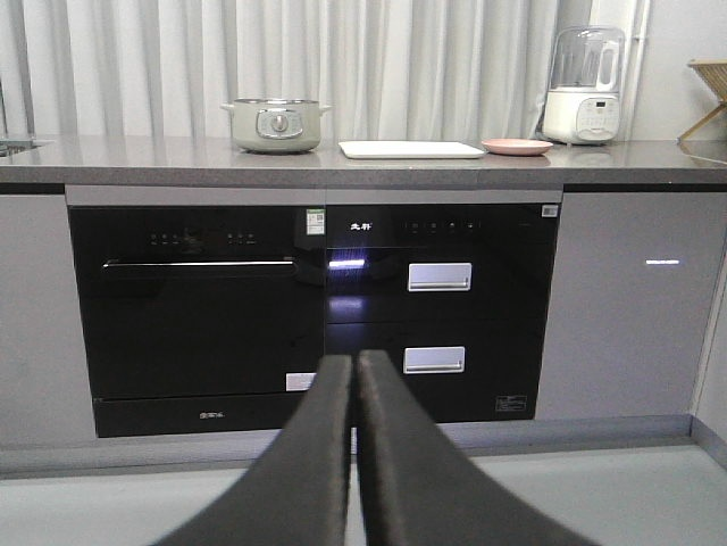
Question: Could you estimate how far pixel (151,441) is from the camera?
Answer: 1.492 metres

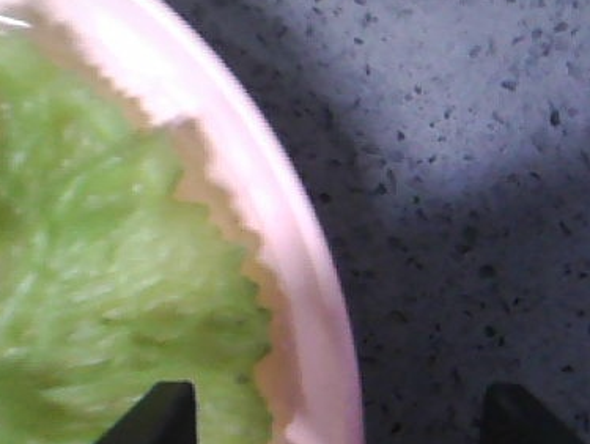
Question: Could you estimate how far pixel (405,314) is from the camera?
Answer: 0.148 metres

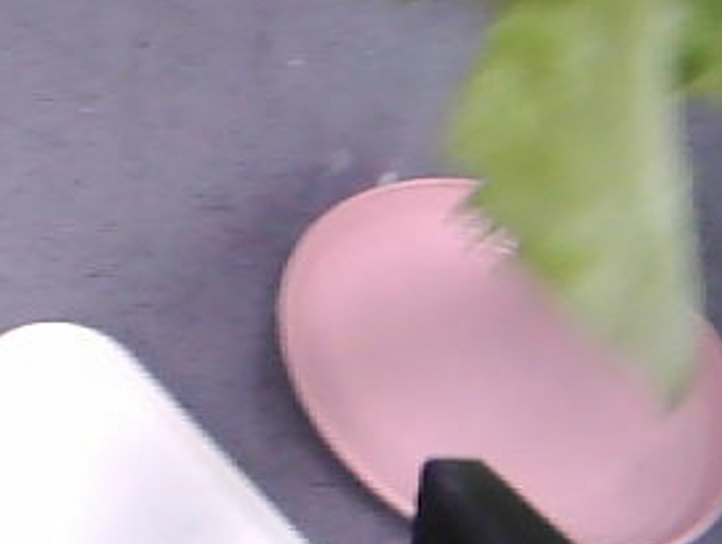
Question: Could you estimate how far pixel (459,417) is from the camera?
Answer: 0.569 metres

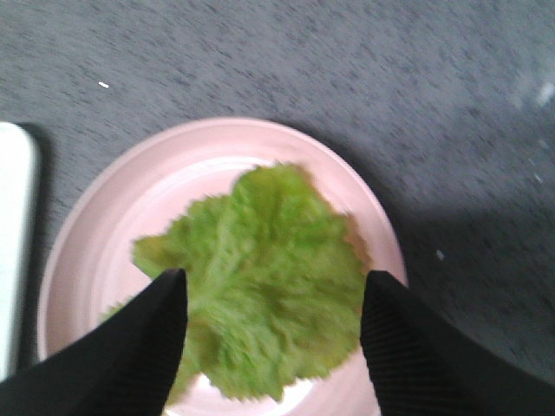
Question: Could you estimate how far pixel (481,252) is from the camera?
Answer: 0.216 metres

